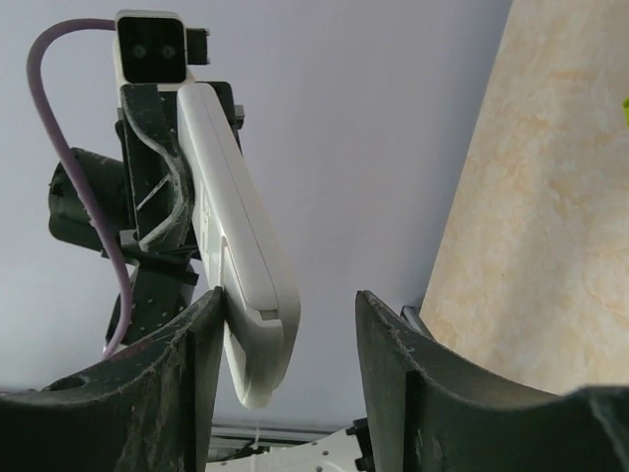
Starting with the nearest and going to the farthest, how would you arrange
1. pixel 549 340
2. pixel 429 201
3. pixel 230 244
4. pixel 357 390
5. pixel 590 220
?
1. pixel 230 244
2. pixel 590 220
3. pixel 549 340
4. pixel 429 201
5. pixel 357 390

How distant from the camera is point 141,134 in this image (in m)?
0.224

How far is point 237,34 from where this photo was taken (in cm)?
57.8

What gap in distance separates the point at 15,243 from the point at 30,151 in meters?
0.148

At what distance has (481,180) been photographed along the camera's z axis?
579mm

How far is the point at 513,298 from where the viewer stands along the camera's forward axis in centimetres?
48.6

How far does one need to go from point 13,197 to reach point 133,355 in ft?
2.204

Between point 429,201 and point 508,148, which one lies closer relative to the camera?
point 508,148

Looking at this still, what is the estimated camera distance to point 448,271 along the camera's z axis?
2.081 feet

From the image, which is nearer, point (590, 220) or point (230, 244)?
point (230, 244)

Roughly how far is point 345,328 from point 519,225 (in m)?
0.368

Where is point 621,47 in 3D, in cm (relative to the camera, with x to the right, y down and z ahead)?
(27.2, -16.7, 38.6)

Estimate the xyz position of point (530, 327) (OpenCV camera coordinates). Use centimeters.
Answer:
(22.6, 9.5, 45.2)

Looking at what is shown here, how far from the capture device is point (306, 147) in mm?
644

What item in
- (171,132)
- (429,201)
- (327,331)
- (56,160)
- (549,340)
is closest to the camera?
(171,132)

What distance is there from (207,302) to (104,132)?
0.570 m

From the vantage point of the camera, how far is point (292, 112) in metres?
0.623

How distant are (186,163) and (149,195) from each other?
0.047 metres

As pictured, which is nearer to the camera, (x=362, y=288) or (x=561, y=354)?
(x=561, y=354)

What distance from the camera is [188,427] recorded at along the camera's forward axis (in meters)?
0.092

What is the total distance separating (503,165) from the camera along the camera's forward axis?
53.7 centimetres

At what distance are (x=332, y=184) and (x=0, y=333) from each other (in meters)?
0.599

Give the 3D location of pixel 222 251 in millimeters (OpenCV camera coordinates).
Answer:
(-30, 5, 139)
